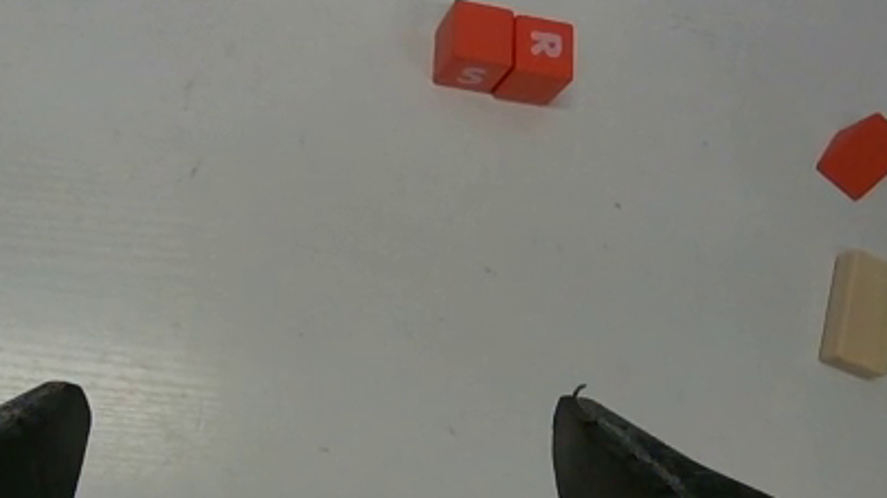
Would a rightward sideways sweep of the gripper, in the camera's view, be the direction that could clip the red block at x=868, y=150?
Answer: Yes.
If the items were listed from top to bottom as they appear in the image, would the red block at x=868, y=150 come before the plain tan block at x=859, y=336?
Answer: Yes.
